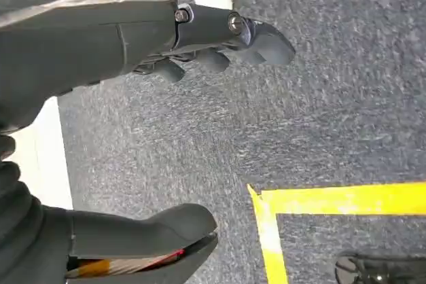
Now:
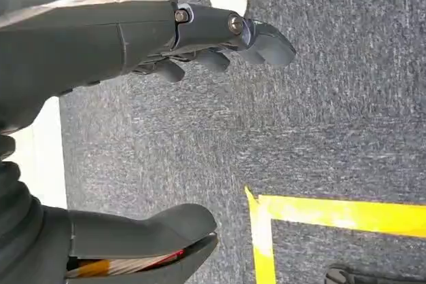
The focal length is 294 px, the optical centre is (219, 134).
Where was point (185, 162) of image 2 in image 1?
[187, 167]
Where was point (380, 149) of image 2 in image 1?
[376, 131]
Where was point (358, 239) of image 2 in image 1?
[364, 224]
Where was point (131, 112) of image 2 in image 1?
[130, 123]
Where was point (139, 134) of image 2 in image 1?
[140, 144]
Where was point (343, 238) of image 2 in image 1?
[349, 224]
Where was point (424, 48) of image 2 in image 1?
[406, 26]
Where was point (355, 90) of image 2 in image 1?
[344, 76]
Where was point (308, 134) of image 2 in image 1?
[303, 124]
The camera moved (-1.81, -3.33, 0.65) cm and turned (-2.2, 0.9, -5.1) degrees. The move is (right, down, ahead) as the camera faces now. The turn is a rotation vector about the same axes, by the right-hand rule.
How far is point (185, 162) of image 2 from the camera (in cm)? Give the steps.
Same point in image 1: (187, 167)
Lens distortion: small
Without the rotation = (187, 167) rotated by (2.2, -0.9, 5.1) degrees = (180, 153)
Disparity in y = 153 - 162 = -9 px, too small to triangulate
Depth ≈ 96.8 cm
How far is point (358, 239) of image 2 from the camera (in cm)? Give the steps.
Same point in image 1: (364, 224)
Lens distortion: small
Without the rotation = (364, 224) rotated by (2.2, -0.9, 5.1) degrees = (349, 223)
Disparity in y = 223 - 239 = -16 px
Pixels from centre = 223 - 134 = 89 px
Depth = (focal length · move down - pixels from centre · move ahead) / disparity = (294 · (-3.33) - 89 · 0.65) / (-16) = (-979.02 - 57.85) / (-16) = -1036.87 / (-16) = 64.8 cm
